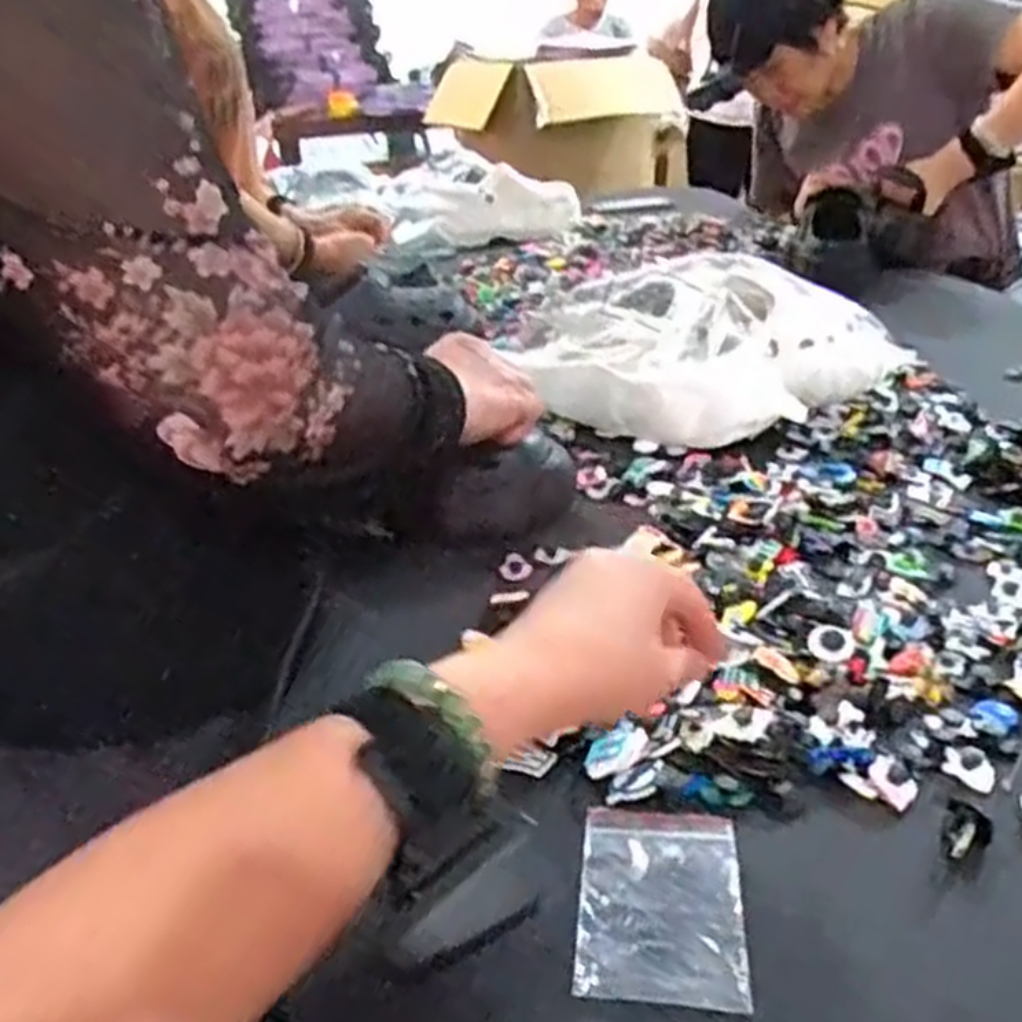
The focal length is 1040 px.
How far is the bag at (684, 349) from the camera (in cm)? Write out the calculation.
Opposite edges: (546, 410), (869, 312)
Actual size ≈ 31.7 cm
Size in pixels = sqrt((869 - 546)^2 + (410 - 312)^2) = 338 px
Depth = focal length * actual size / size in pixels = 1040 * 31.7 / 338 = 97.5 cm
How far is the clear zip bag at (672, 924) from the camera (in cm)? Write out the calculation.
Opposite edges: (661, 812), (661, 1005)
Actual size ≈ 8.6 cm
Size in pixels = 1005 - 812 = 193 px
Depth = focal length * actual size / size in pixels = 1040 * 8.6 / 193 = 46.3 cm
